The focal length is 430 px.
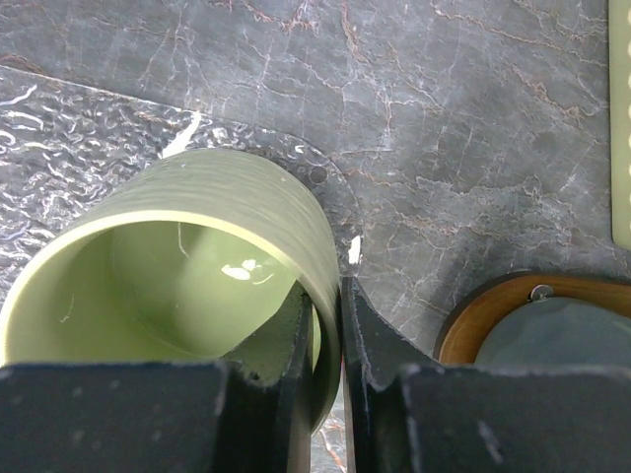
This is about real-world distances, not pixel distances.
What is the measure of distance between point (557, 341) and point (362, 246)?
0.103 metres

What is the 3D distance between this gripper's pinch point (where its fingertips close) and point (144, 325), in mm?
77

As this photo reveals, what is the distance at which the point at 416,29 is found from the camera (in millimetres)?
213

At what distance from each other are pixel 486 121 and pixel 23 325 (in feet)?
0.710

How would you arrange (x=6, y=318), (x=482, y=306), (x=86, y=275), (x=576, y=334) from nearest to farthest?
(x=6, y=318)
(x=86, y=275)
(x=576, y=334)
(x=482, y=306)

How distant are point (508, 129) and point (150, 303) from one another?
0.640ft

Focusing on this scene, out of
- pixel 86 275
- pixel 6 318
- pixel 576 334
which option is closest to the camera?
pixel 6 318

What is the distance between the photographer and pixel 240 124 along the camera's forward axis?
218mm

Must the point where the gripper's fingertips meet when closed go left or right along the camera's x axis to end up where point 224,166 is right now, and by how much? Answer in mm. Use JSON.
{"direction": "left", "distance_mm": 37}

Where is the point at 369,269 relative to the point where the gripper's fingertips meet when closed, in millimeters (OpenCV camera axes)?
(25, 1, 84)

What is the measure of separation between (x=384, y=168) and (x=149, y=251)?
0.122m

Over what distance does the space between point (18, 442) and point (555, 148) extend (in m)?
0.255

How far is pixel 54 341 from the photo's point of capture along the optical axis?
0.421 ft

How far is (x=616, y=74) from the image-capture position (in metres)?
0.210

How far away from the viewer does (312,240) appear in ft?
0.446

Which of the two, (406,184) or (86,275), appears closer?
(86,275)

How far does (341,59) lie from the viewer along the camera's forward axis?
214 millimetres

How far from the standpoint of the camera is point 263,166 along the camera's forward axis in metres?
0.185

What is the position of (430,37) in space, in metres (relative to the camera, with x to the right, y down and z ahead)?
(0.059, -0.101, 0.214)

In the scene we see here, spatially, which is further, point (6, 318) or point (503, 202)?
point (503, 202)

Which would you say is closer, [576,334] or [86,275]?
[86,275]

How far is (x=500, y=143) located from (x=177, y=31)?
0.571 ft

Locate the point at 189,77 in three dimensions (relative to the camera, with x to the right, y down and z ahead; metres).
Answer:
(-0.062, -0.079, 0.213)

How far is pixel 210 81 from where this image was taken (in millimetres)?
214

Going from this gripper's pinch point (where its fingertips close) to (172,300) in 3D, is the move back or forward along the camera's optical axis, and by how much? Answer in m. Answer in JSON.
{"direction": "forward", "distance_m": 0.027}

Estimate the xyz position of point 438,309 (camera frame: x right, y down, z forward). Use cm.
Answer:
(7.0, 4.2, 23.9)

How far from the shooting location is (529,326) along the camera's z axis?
188 mm
